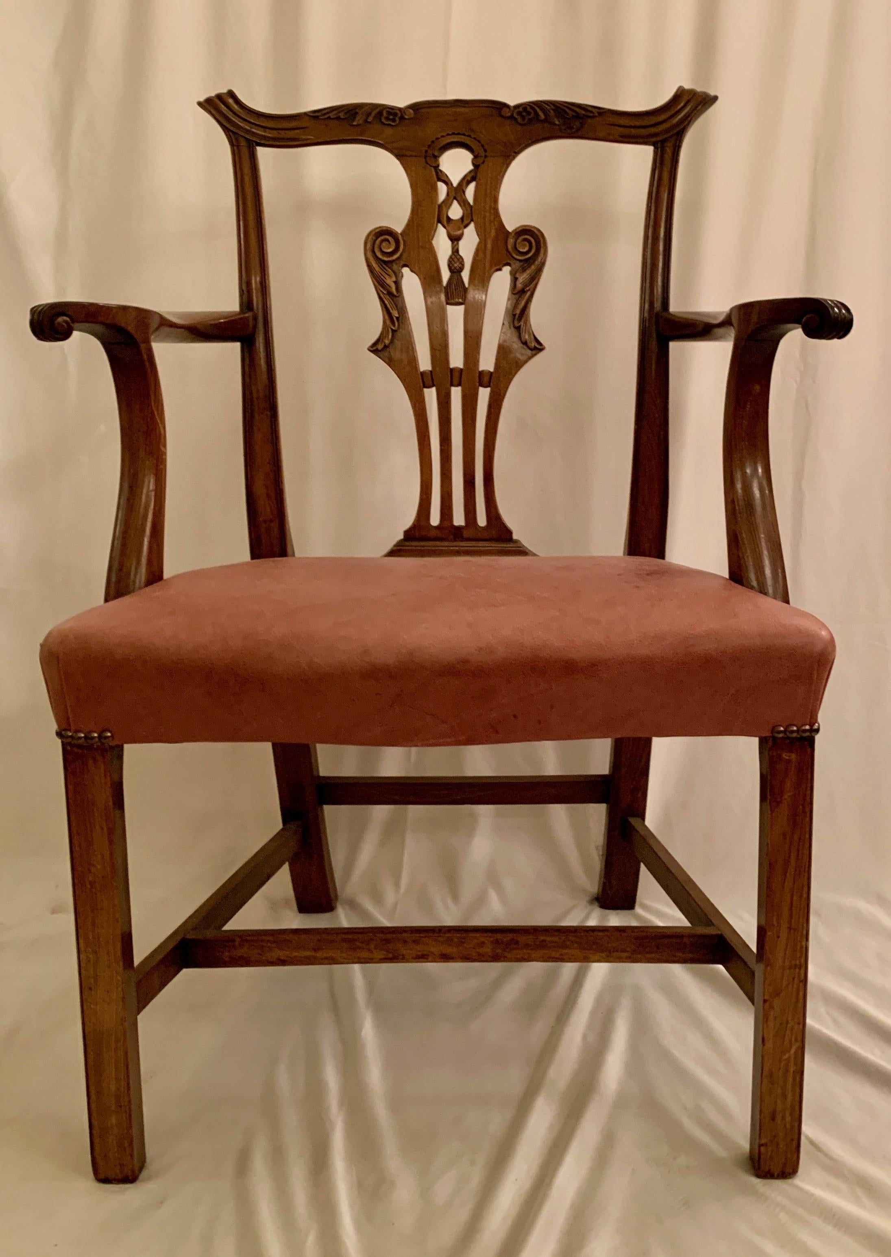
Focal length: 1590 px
Is the carved wooden armchair @ column 439, row 616's width bigger than 0.44 metres? Reply YES or NO. YES
Distance from camera: which is greater, the pierced back splat @ column 439, row 292 or the carved wooden armchair @ column 439, row 616? the pierced back splat
Ignoring perspective, which is bigger, the upholstered seat cushion @ column 436, row 657 or the carved wooden armchair @ column 439, row 616? the carved wooden armchair
